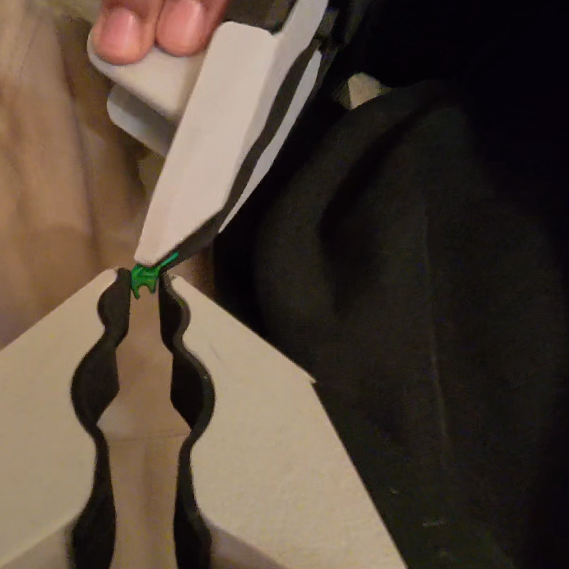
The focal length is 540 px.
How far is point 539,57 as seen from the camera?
0.23 metres

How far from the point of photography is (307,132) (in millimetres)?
299

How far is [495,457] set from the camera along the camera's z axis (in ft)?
0.60

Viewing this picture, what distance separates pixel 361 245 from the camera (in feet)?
0.76

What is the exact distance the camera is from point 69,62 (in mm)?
231

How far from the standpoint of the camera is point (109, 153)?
237 mm
